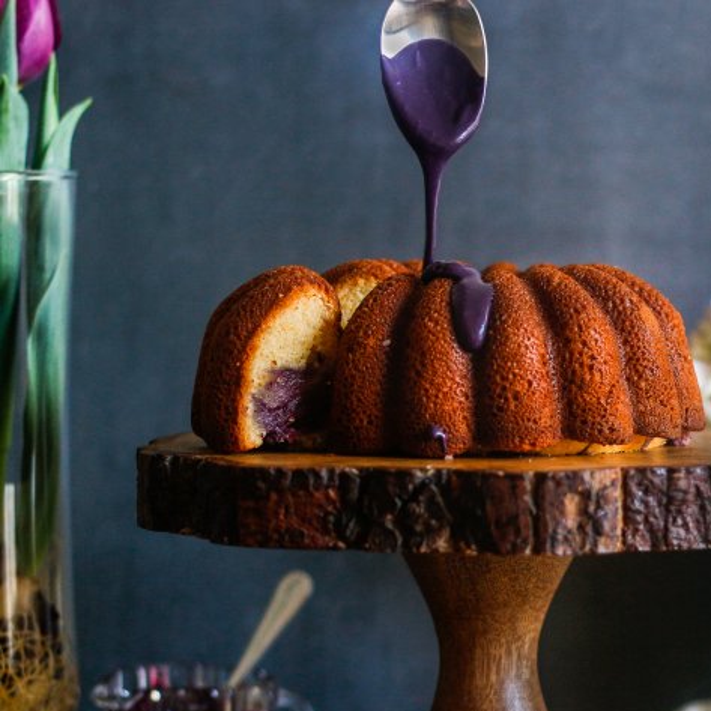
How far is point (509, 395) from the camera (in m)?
1.130
